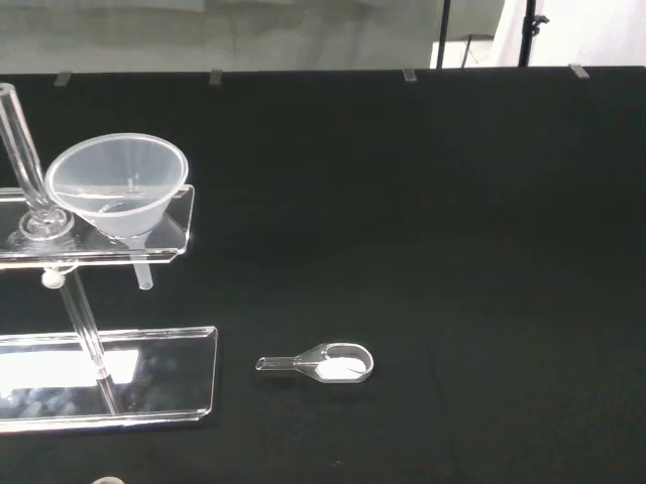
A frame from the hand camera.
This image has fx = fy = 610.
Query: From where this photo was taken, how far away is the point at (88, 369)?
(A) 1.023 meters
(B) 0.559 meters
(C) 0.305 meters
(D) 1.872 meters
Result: B
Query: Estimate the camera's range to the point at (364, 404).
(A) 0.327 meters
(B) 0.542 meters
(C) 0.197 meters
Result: B
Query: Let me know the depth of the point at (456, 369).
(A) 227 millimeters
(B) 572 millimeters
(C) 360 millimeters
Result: B
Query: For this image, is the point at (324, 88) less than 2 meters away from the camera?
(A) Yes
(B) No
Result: A
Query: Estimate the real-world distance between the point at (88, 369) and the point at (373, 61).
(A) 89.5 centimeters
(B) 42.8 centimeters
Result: A
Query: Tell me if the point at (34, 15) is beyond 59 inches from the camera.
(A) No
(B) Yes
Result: A
